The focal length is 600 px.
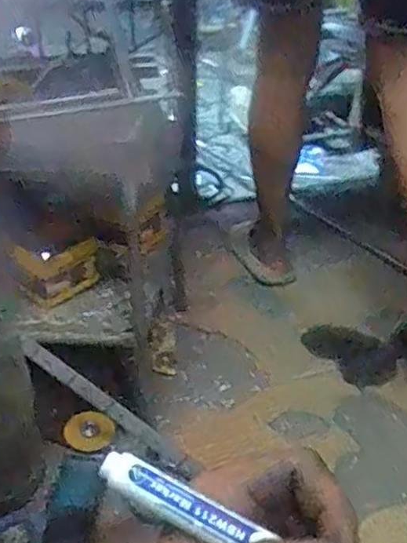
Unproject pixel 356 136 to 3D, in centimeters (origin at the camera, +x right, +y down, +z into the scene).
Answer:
(68.6, -60.7, 270.5)

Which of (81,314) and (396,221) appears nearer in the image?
(81,314)

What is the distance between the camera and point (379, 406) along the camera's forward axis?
110.8cm

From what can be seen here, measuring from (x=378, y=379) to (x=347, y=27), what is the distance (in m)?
1.533

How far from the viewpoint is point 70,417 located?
3.010 ft

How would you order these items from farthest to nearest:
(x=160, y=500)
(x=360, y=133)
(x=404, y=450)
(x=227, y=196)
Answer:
(x=360, y=133), (x=227, y=196), (x=404, y=450), (x=160, y=500)

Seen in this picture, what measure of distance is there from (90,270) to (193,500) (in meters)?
0.714

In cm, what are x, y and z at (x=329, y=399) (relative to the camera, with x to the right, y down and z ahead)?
(23.6, 23.8, 112.0)

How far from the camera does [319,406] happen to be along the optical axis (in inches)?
43.47

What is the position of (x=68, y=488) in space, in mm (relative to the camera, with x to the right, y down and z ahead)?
(-202, 324, 888)

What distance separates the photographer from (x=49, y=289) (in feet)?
2.984

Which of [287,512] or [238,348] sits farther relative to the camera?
[238,348]

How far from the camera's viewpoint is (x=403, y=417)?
1.077m

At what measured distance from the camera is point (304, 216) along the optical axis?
167.2 centimetres

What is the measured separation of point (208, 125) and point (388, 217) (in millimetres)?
1223

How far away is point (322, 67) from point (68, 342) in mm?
1996

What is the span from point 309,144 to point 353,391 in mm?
1727

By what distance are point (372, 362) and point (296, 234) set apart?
21.46 inches

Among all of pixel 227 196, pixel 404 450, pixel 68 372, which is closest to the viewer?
pixel 68 372

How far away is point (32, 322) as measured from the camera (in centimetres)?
86.9

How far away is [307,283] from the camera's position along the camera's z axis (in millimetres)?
1651

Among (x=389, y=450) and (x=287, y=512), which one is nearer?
(x=287, y=512)

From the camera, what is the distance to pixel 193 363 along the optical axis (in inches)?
46.93
